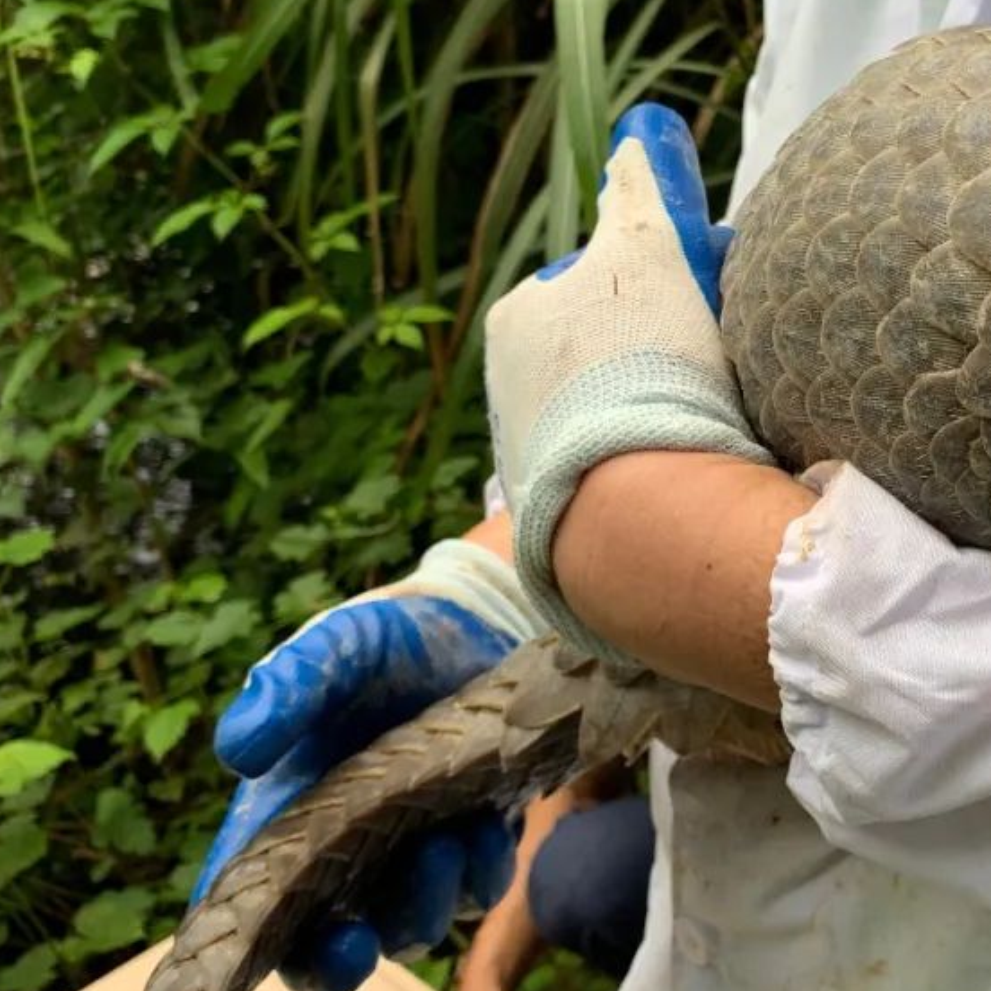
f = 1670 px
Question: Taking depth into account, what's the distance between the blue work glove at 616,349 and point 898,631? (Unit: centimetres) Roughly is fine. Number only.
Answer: 16

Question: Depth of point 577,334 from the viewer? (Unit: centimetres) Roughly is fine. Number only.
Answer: 58

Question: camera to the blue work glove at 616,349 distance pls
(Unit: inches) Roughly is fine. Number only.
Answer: 22

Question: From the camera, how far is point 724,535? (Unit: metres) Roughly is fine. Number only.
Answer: 0.51

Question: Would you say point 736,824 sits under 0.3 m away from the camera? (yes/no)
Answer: No.

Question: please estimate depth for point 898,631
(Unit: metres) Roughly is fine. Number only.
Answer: 0.46

